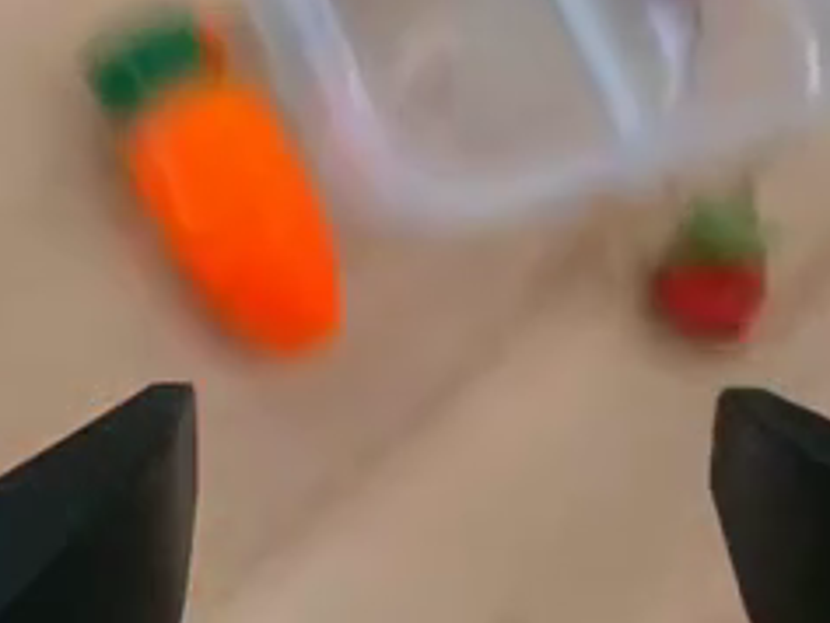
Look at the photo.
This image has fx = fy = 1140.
> Actual length of the carrot near (218, 173), please.
106 mm, roughly.
> For my lab report, what is the width of the carrot near (218, 173)?
43 mm
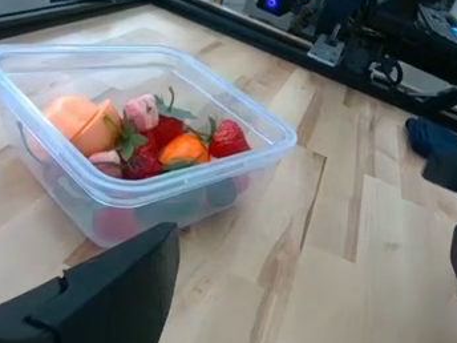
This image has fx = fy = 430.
> For my lab report, what is the width of the small pink wrinkled berry near (140, 108)?
24 mm
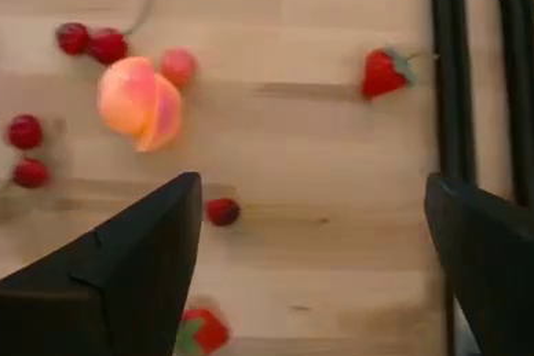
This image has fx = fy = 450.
> For my lab report, what is the width of the red strawberry near (388, 76)?
34 mm
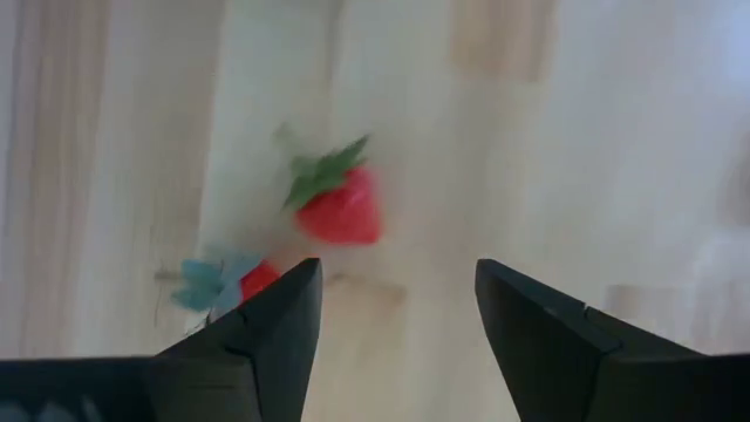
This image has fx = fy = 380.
> For my lab report, what is the width of the strawberry near (332, 198)?
38 mm
